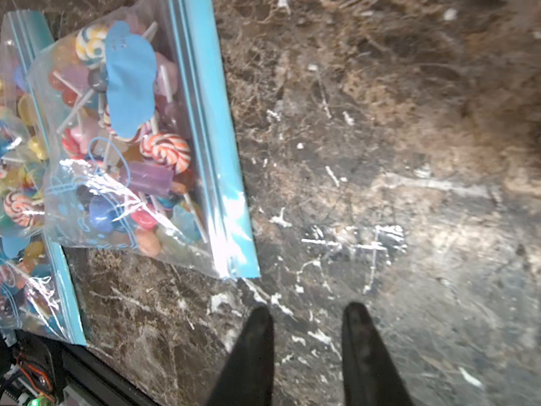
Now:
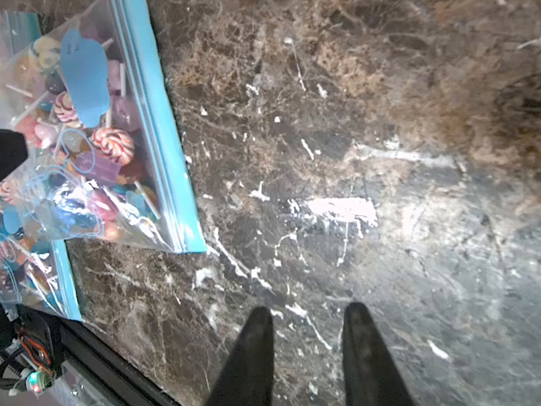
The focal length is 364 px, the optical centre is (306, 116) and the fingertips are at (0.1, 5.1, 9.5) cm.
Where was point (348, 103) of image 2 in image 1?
[376, 131]
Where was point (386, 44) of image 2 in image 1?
[417, 74]
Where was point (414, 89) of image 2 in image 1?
[446, 118]
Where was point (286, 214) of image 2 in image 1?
[309, 240]
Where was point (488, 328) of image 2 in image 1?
[522, 356]
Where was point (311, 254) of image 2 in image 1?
[335, 281]
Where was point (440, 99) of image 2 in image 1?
[473, 129]
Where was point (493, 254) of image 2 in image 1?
[528, 283]
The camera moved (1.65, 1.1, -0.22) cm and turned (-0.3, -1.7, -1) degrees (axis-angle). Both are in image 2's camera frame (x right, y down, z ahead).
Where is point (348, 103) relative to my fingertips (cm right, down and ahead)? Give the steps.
Match in image 1: (376, 131)
Lens distortion: small
Corrected for the turn = (376, 131) rotated by (0.3, 1.7, 1) degrees = (387, 130)
Shift in x = 387 - 348 = 39 px
Pixels from centre = 387 - 306 = 81 px
Depth = (focal length × move right - pixels from centre × move ahead) / shift = (364 × 1.65 - 81 × (-0.22)) / 39 = (600.6 - (-17.82)) / 39 = 618.42 / 39 = 15.9 cm
Right of the camera = (x - centre x) × depth / focal length = (348 - 306) × 15.9 / 364 = 1.8 cm
Down from the camera = (y - centre y) × depth / focal length = (103 - 116) × 15.9 / 364 = -0.6 cm
Offset = (right, down, depth) - fingertips = (1.8, -0.6, 15.9) - (0.1, 5.1, 9.5) = (1.7, -5.7, 6.4) cm
If I closed now, would that point be between the fingertips? no
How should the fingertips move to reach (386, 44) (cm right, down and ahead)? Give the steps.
Match in image 1: (417, 74)
Lens distortion: small
Corrected for the turn = (417, 74) rotated by (0.3, 1.7, 1) degrees = (430, 74)
Shift in x = 430 - 386 = 44 px
Pixels from centre = 430 - 306 = 124 px
Depth = (focal length × move right - pixels from centre × move ahead) / shift = (364 × 1.65 - 124 × (-0.22)) / 44 = (600.6 - (-27.28)) / 44 = 627.88 / 44 = 14.3 cm
Right of the camera ≈ 3.2 cm
Down from the camera ≈ -2.6 cm
Offset = (right, down, depth) - fingertips = (3.2, -2.6, 14.3) - (0.1, 5.1, 9.5) = (3.1, -7.7, 4.8) cm
If I closed now, would that point be between the fingertips? no
